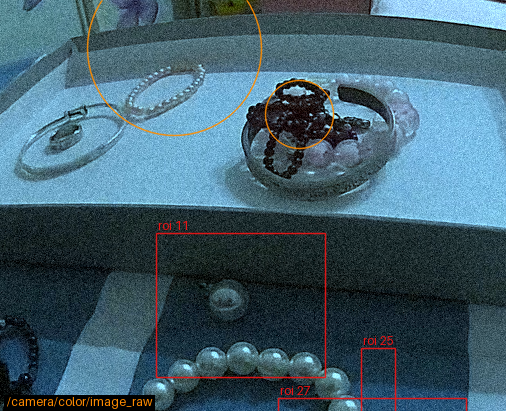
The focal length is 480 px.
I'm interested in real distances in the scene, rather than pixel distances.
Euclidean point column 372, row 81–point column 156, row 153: 13.2 centimetres
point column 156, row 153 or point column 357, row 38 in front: Point column 156, row 153
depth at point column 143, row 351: 15.1 centimetres
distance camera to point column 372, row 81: 28.0 centimetres
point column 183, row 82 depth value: 31.2 centimetres
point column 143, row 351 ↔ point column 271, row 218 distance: 6.0 centimetres
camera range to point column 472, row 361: 12.7 centimetres
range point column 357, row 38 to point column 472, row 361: 22.8 centimetres
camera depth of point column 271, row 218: 14.0 centimetres
